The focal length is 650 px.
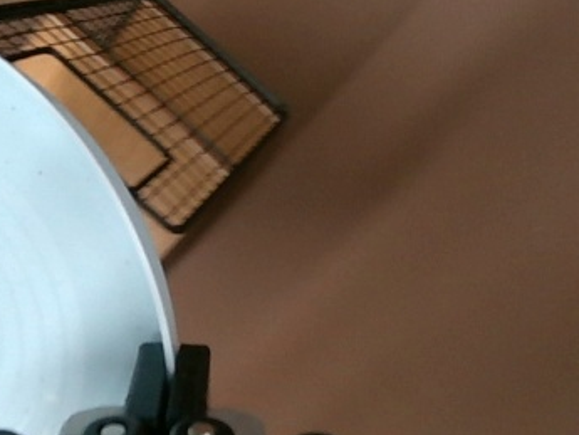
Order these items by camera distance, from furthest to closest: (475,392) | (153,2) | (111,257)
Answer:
(475,392), (153,2), (111,257)

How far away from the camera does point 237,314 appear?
625 mm

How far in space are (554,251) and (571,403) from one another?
0.463 ft

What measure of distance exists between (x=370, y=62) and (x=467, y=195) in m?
0.13

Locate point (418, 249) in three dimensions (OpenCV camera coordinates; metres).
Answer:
(0.106, 0.025, 0.560)

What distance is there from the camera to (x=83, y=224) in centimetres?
16.4

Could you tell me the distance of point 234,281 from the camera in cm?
61.1

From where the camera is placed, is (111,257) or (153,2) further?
(153,2)

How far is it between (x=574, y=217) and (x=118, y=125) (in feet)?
1.17

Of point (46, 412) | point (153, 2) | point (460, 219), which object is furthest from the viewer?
point (460, 219)

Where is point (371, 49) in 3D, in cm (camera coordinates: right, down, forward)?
(6.3, -13.0, 50.2)

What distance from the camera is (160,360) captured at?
150mm

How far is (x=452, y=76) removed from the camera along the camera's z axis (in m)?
0.50

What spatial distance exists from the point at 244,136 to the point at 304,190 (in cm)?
12.5

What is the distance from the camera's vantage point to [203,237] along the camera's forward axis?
600 mm

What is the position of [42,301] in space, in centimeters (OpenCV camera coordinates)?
(-6.8, 2.3, 17.6)

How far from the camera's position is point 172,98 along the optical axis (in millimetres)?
408

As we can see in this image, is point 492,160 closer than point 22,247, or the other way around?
point 22,247

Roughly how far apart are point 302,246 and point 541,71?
0.24 metres

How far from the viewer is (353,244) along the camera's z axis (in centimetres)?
57.2

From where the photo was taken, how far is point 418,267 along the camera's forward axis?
22.34 inches

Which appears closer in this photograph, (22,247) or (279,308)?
(22,247)

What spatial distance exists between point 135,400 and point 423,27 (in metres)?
0.42
